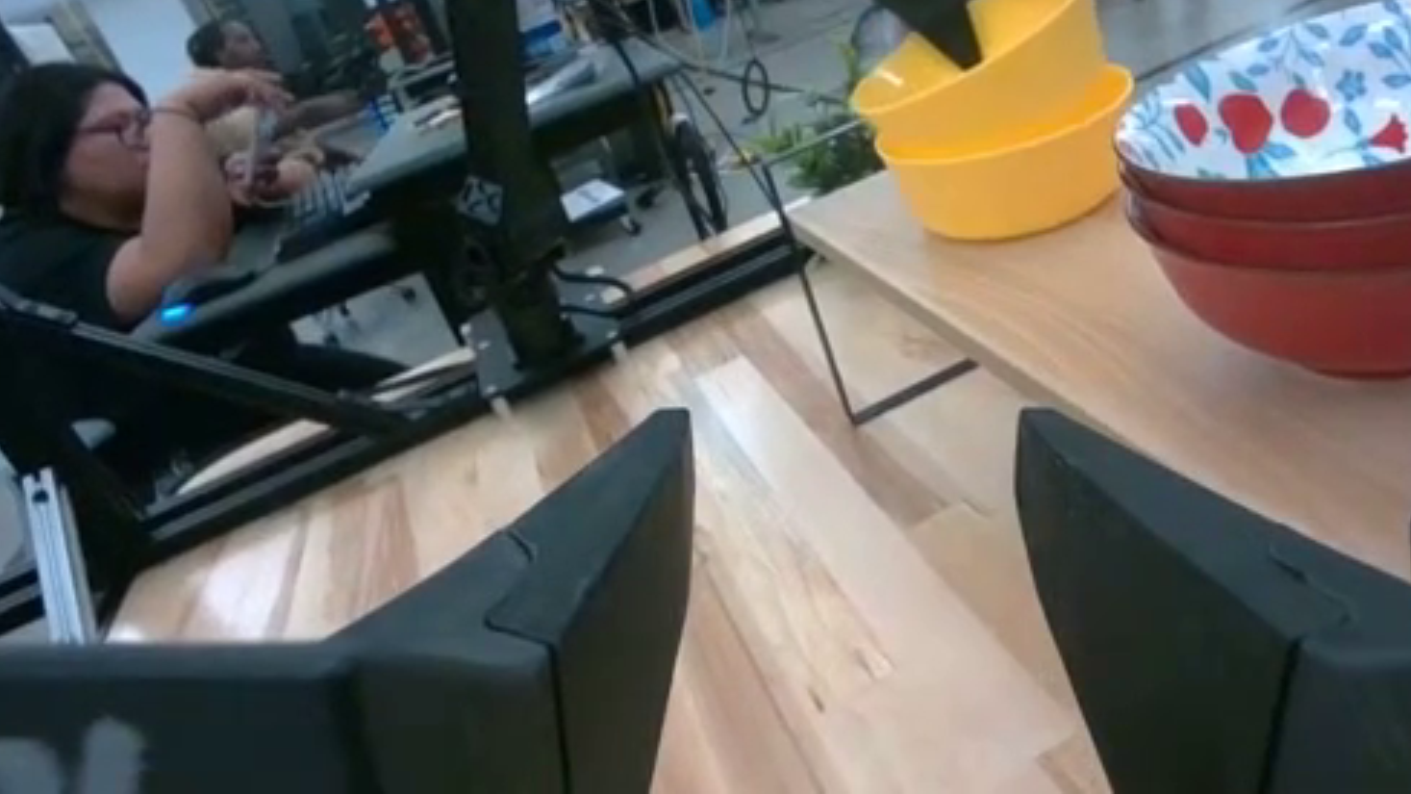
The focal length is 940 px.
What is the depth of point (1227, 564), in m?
0.07
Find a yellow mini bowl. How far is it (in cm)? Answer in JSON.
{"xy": [944, 111], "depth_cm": 40.5}
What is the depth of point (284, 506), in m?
0.75
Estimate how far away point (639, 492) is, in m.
0.08
